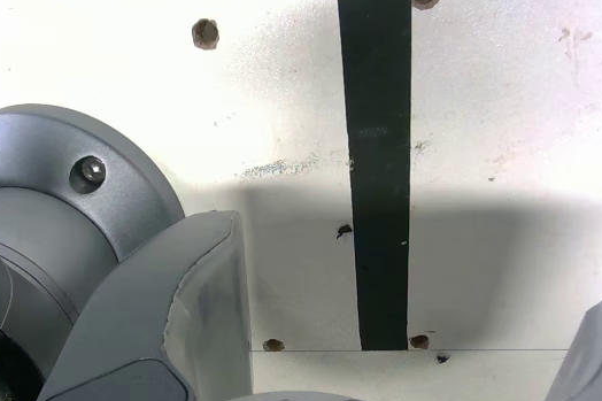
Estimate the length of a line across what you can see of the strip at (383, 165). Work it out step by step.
Actual span ≈ 2.0 cm
Edge pixels: (349, 165), (409, 165)
Span in the image = 409 − 349 = 60 px
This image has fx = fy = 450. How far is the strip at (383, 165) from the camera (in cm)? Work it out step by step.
Depth = focal length × actual span / span in the image = 450 × 2.0 / 60 = 15.0 cm
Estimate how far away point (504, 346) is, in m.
0.190
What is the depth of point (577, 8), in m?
0.120
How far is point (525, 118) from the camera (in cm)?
13.8
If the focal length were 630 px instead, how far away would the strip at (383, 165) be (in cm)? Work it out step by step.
Depth = focal length × actual span / span in the image = 630 × 2.0 / 60 = 21.0 cm
